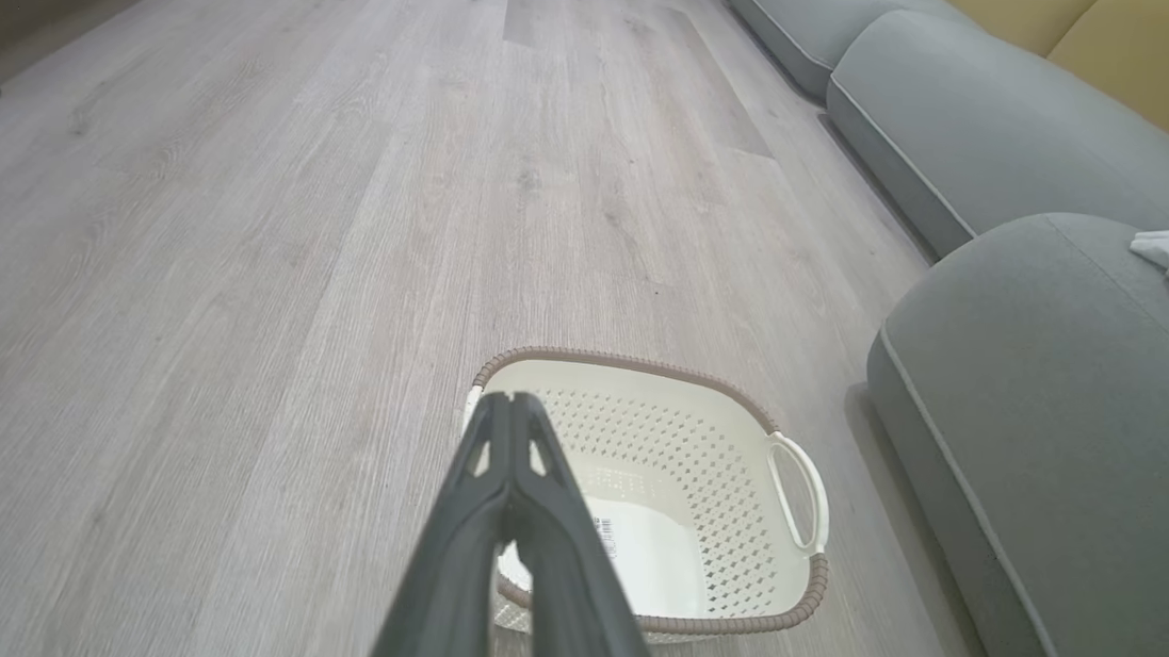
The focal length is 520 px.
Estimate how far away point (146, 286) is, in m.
0.628
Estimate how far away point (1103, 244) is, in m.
0.499
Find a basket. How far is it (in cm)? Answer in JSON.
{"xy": [672, 444], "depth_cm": 56.9}
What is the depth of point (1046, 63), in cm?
123.5
